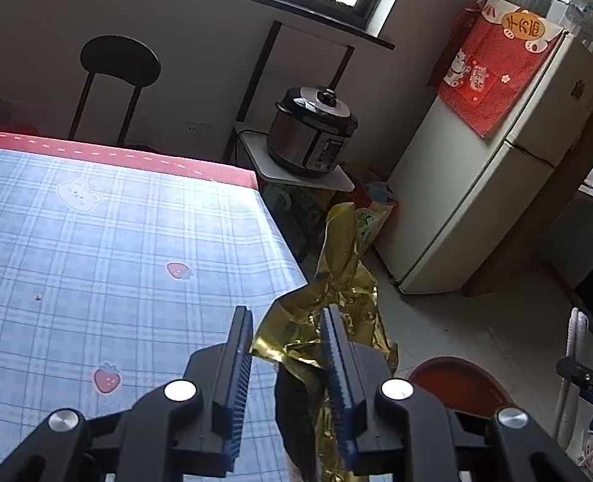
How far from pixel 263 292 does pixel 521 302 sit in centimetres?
237.8

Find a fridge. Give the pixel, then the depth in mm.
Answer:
[503,162], 1299 mm

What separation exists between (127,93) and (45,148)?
87.8 centimetres

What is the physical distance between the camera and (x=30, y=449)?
0.054 metres

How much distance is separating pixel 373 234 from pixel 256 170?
715mm

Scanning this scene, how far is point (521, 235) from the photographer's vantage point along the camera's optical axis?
173.9 cm

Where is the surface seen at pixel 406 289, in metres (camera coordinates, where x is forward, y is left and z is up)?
(1.740, -0.516, -0.231)

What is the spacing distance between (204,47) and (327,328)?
135.8 centimetres

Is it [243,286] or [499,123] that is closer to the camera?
[243,286]

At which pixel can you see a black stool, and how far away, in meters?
(120, 74), 0.871 meters

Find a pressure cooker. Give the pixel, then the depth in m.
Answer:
(314,131), 1.198 m

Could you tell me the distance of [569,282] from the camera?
103.52 inches

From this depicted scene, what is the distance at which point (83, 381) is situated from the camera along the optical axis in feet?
0.938

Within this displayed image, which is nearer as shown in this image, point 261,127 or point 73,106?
point 73,106

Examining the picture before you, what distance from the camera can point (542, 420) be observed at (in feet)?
4.898

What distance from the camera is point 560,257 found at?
271.1 cm

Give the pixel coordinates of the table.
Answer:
(5, 261)

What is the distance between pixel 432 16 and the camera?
55.27 inches

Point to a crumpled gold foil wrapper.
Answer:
(353, 295)

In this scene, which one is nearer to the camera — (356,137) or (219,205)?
(219,205)

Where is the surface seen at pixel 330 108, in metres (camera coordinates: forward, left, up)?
(1.212, -0.113, 0.438)

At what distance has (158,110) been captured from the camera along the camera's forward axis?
1.325m
